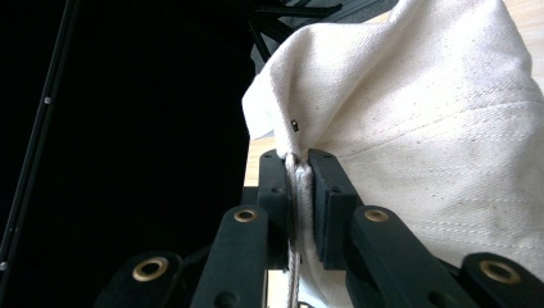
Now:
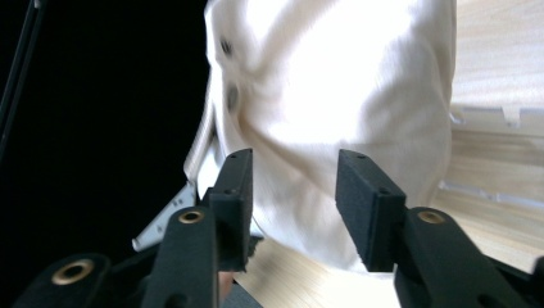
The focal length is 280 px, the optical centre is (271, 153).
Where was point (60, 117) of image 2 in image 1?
[71, 199]
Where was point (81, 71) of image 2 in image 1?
[89, 152]
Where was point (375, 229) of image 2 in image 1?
on the gripper
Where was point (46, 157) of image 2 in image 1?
[59, 241]
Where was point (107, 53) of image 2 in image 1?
[112, 132]
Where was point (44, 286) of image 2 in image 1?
on the gripper
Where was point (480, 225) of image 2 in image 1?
hidden
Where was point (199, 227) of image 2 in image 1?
on the gripper
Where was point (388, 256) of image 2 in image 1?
on the gripper
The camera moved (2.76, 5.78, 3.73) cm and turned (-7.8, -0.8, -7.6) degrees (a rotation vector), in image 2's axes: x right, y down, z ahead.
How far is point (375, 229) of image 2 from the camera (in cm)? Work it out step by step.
Same point in image 1: it moves with the camera, so can't triangulate
Depth: about 7.5 cm
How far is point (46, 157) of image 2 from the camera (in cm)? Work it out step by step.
Same point in image 1: (59, 241)
Lens distortion: small
With the camera's turn undone = (59, 241) rotated by (7.8, 0.8, 7.6) degrees = (63, 173)
Parallax in x = 63 - 46 = 17 px
Pixels from centre = 63 - 271 = -208 px
Depth = (focal length * move right - pixels from centre * move ahead) / parallax = (280 * 2.76 - (-208) * 3.73) / 17 = (772.8 - (-775.84)) / 17 = 1548.64 / 17 = 91.1 cm
